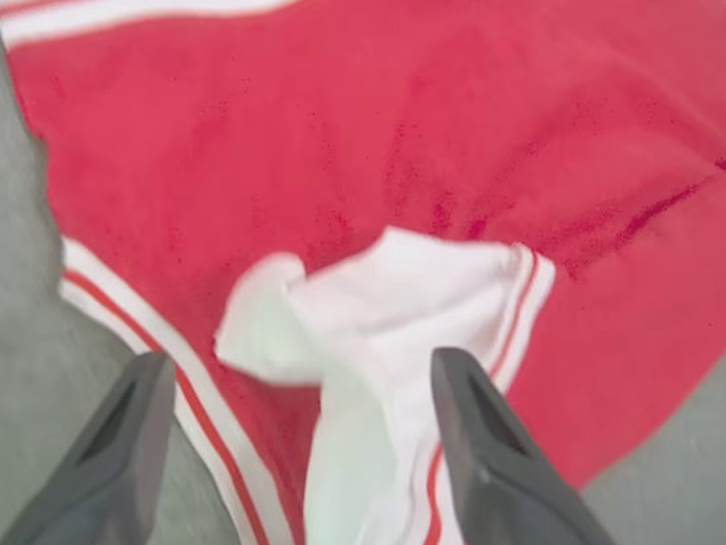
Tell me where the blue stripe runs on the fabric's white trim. The stripe on the white trim is red, not blue, and it runs along the trim's length.
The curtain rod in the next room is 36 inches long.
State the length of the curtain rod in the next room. 36 inches
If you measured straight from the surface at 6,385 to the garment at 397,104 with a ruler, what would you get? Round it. about 17 cm
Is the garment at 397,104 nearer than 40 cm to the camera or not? yes
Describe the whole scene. A red piece of fabric with white and red striped trim lies spread on a plain grey surface. Part of it is folded or bunched up near the lower middle, showing a white side. Two dark grey gripper fingers reach in from the bottom of the view.
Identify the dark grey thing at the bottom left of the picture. It is one of the gripper's fingers.
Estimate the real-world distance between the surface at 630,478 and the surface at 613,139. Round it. about 15 cm
